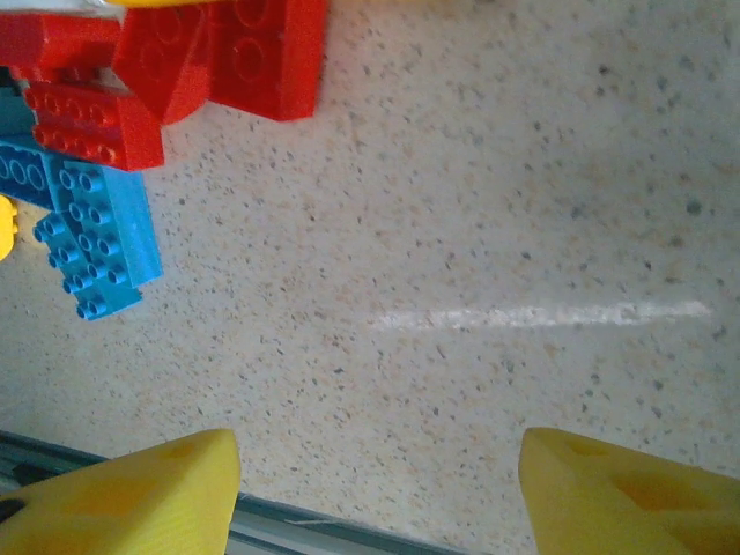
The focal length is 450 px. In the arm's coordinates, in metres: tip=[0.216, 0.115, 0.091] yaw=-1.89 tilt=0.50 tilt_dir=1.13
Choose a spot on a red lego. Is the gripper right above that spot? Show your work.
Red lego: at (266, 51)
Spot straight below the gripper: (488, 298)
Offset right in the image ≈ -0.070 m
Offset up in the image ≈ 0.080 m
Image right, in the arm's axes = (cos(yaw), sin(yaw)) = (cos(-1.89), sin(-1.89)) = (-0.314, -0.949)
Image up, in the arm's axes = (-sin(yaw), cos(yaw)) = (0.949, -0.314)
Move = offset right × image right + offset up × image up = -0.070 × (-0.314, -0.949) + 0.080 × (0.949, -0.314) = (0.098, 0.041) m
Goal = tip + move = (0.216, 0.115) + (0.098, 0.041) = (0.314, 0.156) m
Distance to move = √(0.098² + 0.041²) = 0.106 m
Lined up (within 0.02 m)? 0.106 ≥ 0.02, so no
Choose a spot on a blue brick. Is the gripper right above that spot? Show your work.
Blue brick: at (101, 300)
Spot straight below the gripper: (488, 298)
Offset right in the image ≈ -0.209 m
Offset up in the image ≈ -0.037 m
Image right, in the arm's axes = (cos(yaw), sin(yaw)) = (cos(-1.89), sin(-1.89)) = (-0.314, -0.949)
Image up, in the arm's axes = (-sin(yaw), cos(yaw)) = (0.949, -0.314)
Move = offset right × image right + offset up × image up = -0.209 × (-0.314, -0.949) + (-0.037) × (0.949, -0.314) = (0.031, 0.210) m
Goal = tip + move = (0.216, 0.115) + (0.031, 0.210) = (0.247, 0.325) m
Distance to move = √(0.031² + 0.210²) = 0.212 m
Lined up (within 0.02 m)? 0.212 ≥ 0.02, so no
